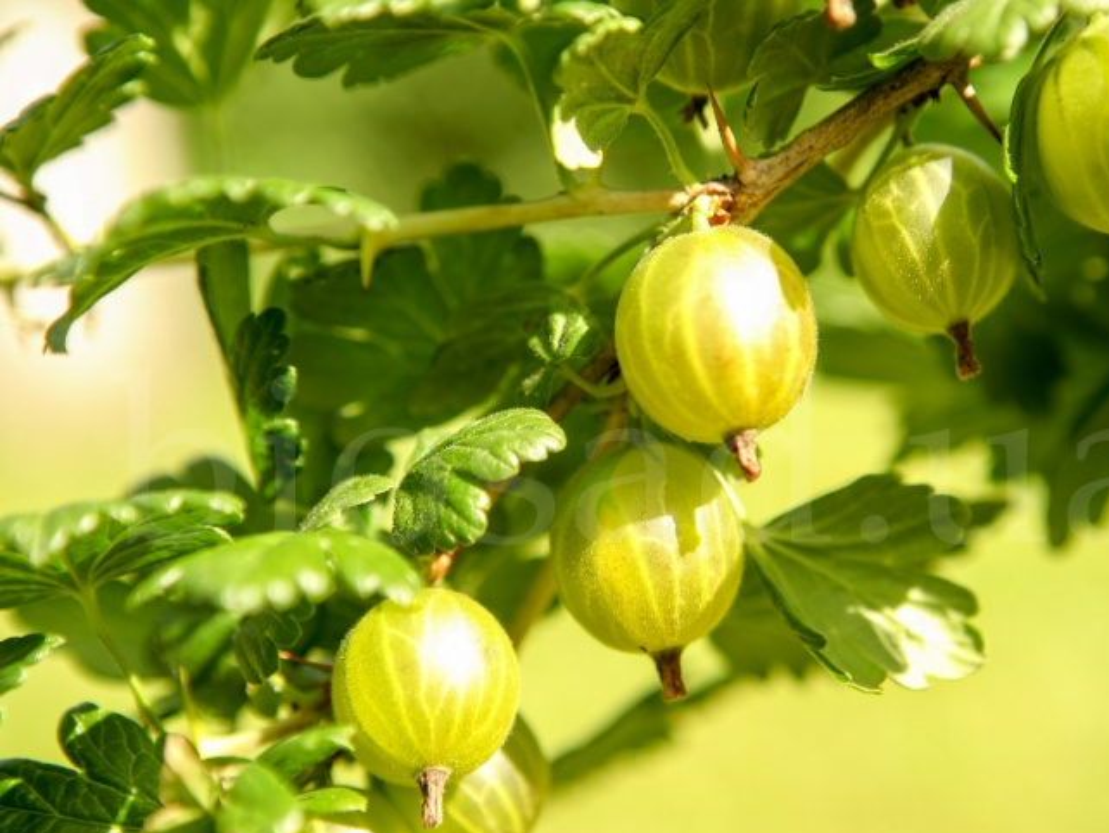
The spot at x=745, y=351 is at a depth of 17.6 cm.
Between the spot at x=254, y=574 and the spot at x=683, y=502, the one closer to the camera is the spot at x=254, y=574.
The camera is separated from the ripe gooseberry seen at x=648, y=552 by 18.5 cm.
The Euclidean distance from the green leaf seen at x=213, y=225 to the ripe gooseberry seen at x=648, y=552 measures 5.1 cm.
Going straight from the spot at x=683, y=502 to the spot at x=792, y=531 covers 2.2 cm.
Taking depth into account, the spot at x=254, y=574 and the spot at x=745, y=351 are 4.8 cm apart.
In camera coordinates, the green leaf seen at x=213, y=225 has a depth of 18.2 cm.
